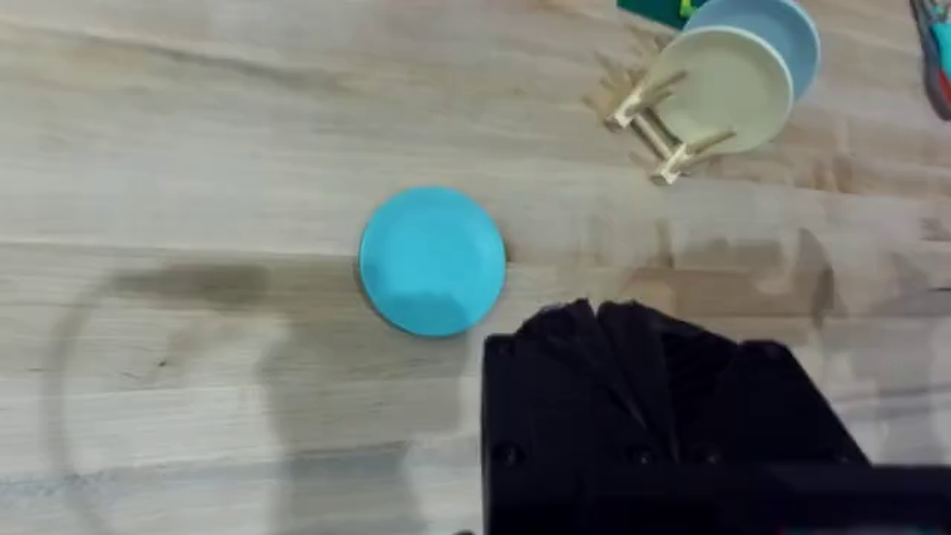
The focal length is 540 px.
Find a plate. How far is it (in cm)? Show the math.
Location: (431, 244)
Edge pixels: (431, 187), (431, 336)
Apparent size = 336 - 187 = 149 px
Real size ≈ 11.4 cm
Depth = focal length × real size / apparent size = 540 × 11.4 / 149 = 41.3 cm
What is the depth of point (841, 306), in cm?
58.1
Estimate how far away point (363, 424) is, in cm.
39.4
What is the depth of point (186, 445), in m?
0.353
